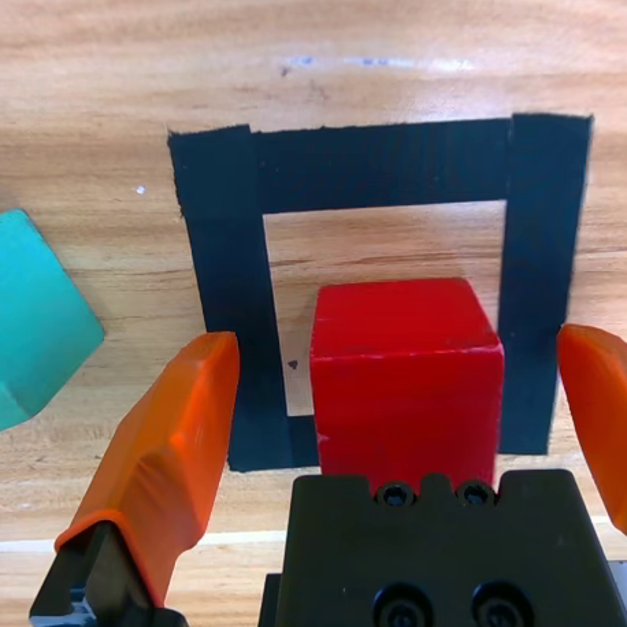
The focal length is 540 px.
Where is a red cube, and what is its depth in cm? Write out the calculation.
Position in the image: (408, 352)
Edges: (313, 390), (502, 381)
Apparent size = √((502 - 313)² + (390 - 381)²) = 189 px
Physical size ≈ 3.8 cm
Depth = focal length × physical size / apparent size = 540 × 3.8 / 189 = 10.9 cm
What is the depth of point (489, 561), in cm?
6.7
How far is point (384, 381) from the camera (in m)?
0.107
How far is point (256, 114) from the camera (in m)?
0.127
